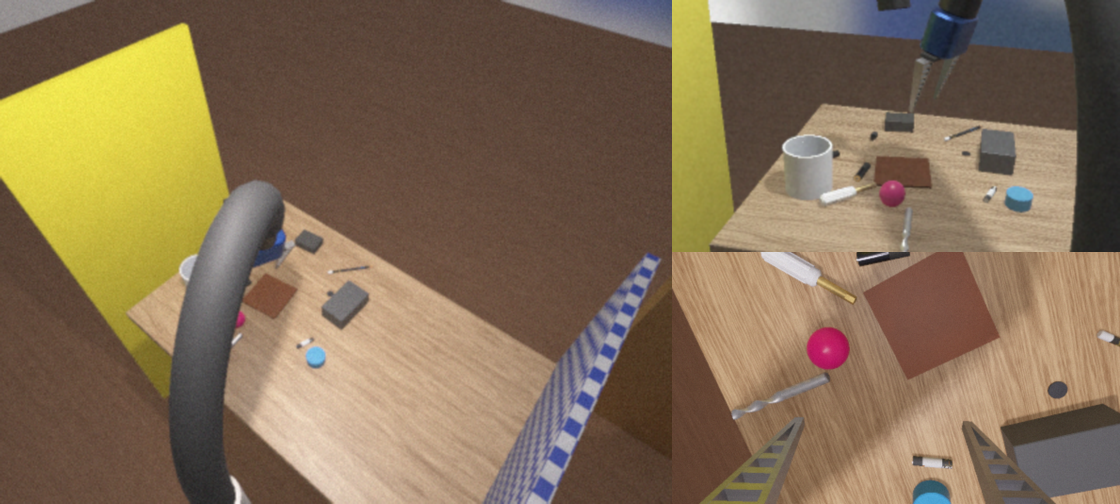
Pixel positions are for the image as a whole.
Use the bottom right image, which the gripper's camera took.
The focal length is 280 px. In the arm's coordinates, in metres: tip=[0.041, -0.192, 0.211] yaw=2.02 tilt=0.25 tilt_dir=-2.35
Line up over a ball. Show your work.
Ball: pixel (828, 348)
Spot straight below the gripper: (896, 358)
Gap right in the image ≈ -0.062 m
Gap up in the image ≈ 0.017 m
Image right, in the arm's axes = (cos(yaw), sin(yaw)) = (cos(2.02), sin(2.02)) = (-0.434, 0.901)
Image up, in the arm's axes = (-sin(yaw), cos(yaw)) = (-0.901, -0.434)
Move = gap right × image right + gap up × image up = -0.062 × (-0.434, 0.901) + 0.017 × (-0.901, -0.434) = (0.012, -0.063) m
New position = tip + move = (0.041, -0.192) + (0.012, -0.063) = (0.053, -0.255) m
Distance to move = √(0.012² + (-0.063)²) = 0.064 m
Lined up to begin with (within 0.02 m)? 0.064 ≥ 0.02, so no
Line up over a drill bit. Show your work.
Drill bit: pixel (784, 395)
Spot straight below the gripper: (896, 358)
Gap right in the image ≈ -0.122 m
Gap up in the image ≈ -0.043 m
Image right, in the arm's axes = (cos(yaw), sin(yaw)) = (cos(2.02), sin(2.02)) = (-0.434, 0.901)
Image up, in the arm's axes = (-sin(yaw), cos(yaw)) = (-0.901, -0.434)
Move = gap right × image right + gap up × image up = -0.122 × (-0.434, 0.901) + (-0.043) × (-0.901, -0.434) = (0.092, -0.091) m
New position = tip + move = (0.041, -0.192) + (0.092, -0.091) = (0.133, -0.283) m
Distance to move = √(0.092² + (-0.091)²) = 0.129 m
Lined up to begin with (within 0.02 m)? 0.129 ≥ 0.02, so no
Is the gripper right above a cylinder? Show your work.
Cylinder: pixel (932, 503)
Spot straight below the gripper: (896, 358)
Gap right in the image ≈ 0.045 m
Gap up in the image ≈ -0.157 m
Image right, in the arm's axes = (cos(yaw), sin(yaw)) = (cos(2.02), sin(2.02)) = (-0.434, 0.901)
Image up, in the arm's axes = (-sin(yaw), cos(yaw)) = (-0.901, -0.434)
Move = gap right × image right + gap up × image up = 0.045 × (-0.434, 0.901) + (-0.157) × (-0.901, -0.434) = (0.122, 0.109) m
New position = tip + move = (0.041, -0.192) + (0.122, 0.109) = (0.163, -0.083) m
Distance to move = √(0.122² + 0.109²) = 0.164 m
Lined up (within 0.02 m)? 0.164 ≥ 0.02, so no
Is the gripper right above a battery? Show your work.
Battery: pixel (883, 253)
Spot straight below the gripper: (896, 358)
Gap right in the image ≈ -0.015 m
Gap up in the image ≈ 0.103 m
Image right, in the arm's axes = (cos(yaw), sin(yaw)) = (cos(2.02), sin(2.02)) = (-0.434, 0.901)
Image up, in the arm's axes = (-sin(yaw), cos(yaw)) = (-0.901, -0.434)
Move = gap right × image right + gap up × image up = -0.015 × (-0.434, 0.901) + 0.103 × (-0.901, -0.434) = (-0.086, -0.058) m
New position = tip + move = (0.041, -0.192) + (-0.086, -0.058) = (-0.045, -0.250) m
Distance to move = √((-0.086)² + (-0.058)²) = 0.104 m
Lined up (within 0.02 m)? 0.104 ≥ 0.02, so no
